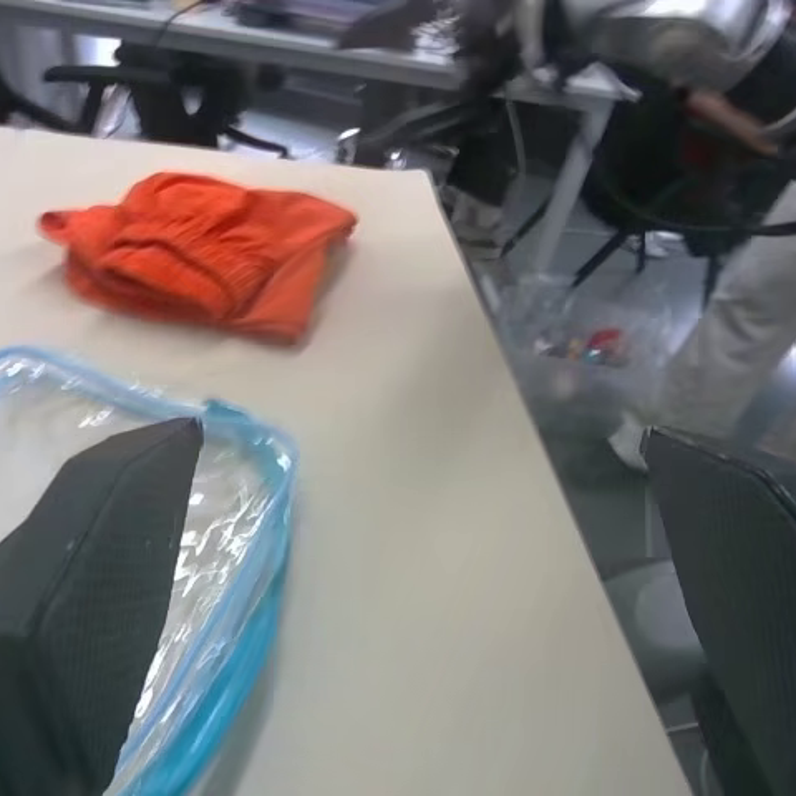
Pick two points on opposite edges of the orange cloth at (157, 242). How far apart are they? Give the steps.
Real size: about 21.2 cm
Edges: (41, 221), (324, 274)
Size in the image = sqrt((324 - 41)^2 + (274 - 221)^2) = 288 px
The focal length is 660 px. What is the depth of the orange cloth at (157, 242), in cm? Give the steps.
Distance from the camera = focal length * real size / size in the image = 660 * 21.2 / 288 = 48.6 cm
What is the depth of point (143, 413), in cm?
35.5
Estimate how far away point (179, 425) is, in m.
0.09
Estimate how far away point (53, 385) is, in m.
0.36
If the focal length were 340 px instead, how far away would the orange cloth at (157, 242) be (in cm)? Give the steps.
Distance from the camera = focal length * real size / size in the image = 340 * 21.2 / 288 = 25.0 cm
